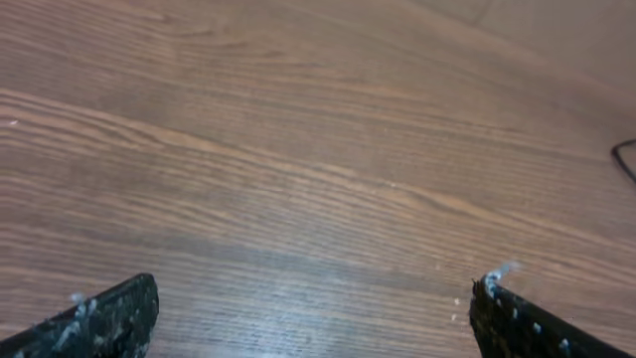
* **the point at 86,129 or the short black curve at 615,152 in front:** The point at 86,129
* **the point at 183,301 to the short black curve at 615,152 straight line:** 20.5 inches
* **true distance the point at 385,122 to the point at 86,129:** 8.5 inches
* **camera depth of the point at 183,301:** 5.9 inches
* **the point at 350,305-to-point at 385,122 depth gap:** 4.2 inches
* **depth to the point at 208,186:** 7.4 inches
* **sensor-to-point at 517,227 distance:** 10.2 inches
